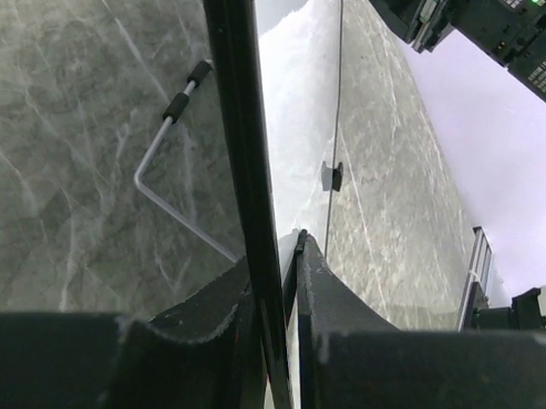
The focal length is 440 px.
From the camera, how far is the spot at pixel 311,296? Tell me briefly. Somewhere near 9.1 centimetres.
Report the depth value at the spot at pixel 366,190. Tell me briefly. About 54.3 centimetres.
does the spot at pixel 424,28 sit closer to the lens than the spot at pixel 447,151 does yes
Can you tell how far the spot at pixel 518,254 is from the camera? Tell me briefly. Its depth is about 94.8 centimetres.
please estimate depth for the spot at pixel 524,23
Tell me briefly. It's about 28.6 centimetres away.
